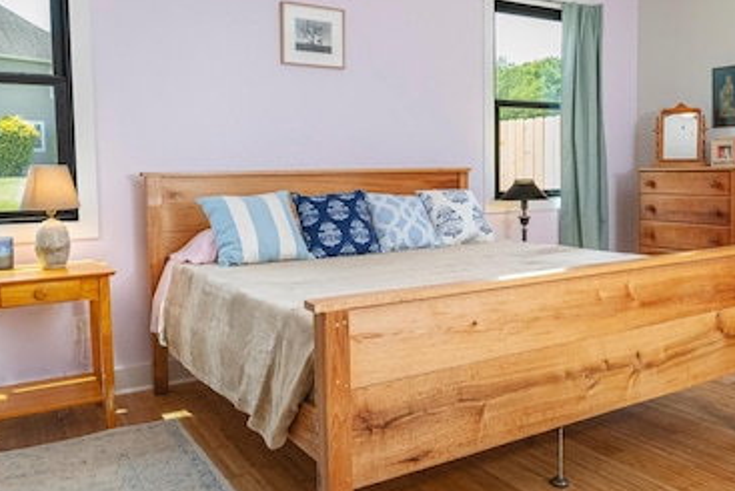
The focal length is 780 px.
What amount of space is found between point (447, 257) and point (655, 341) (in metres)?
1.20

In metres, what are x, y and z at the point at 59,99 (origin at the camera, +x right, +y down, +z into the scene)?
(-1.41, -0.66, 3.82)

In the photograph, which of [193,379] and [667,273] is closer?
[667,273]

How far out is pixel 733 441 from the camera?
290 cm

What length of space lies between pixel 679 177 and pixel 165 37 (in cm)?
320

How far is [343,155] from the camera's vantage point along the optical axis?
4.51m

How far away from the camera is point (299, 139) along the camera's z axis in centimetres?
437

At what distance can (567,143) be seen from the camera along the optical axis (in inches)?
209

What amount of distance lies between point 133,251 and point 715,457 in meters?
2.82

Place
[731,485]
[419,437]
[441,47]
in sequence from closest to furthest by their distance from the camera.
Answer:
[419,437] < [731,485] < [441,47]

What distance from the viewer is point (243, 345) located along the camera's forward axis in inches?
102

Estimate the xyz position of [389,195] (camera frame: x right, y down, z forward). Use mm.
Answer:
(123, -262, 4207)

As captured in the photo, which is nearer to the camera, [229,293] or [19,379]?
[229,293]

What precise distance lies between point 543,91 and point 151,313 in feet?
10.0

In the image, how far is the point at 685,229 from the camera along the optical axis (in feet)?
16.2

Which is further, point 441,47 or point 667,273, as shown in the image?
point 441,47

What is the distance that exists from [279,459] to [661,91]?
4097mm

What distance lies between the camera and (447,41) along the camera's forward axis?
486 centimetres

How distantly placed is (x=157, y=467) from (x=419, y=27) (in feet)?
9.91

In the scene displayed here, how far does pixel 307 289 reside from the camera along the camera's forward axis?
9.11 ft

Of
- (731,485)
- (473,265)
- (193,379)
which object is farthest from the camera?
(193,379)

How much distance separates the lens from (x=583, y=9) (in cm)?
536

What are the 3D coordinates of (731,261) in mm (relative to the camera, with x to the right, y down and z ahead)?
(1386, 59, 2869)
